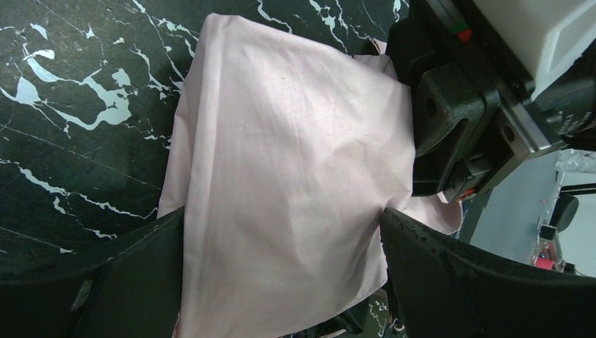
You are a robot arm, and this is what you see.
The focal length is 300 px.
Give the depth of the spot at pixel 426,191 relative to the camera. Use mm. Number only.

182

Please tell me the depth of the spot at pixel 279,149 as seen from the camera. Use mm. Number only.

109

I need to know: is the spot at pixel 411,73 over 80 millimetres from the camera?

yes

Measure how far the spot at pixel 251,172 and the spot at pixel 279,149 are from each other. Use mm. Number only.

13

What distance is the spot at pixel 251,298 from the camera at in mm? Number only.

122

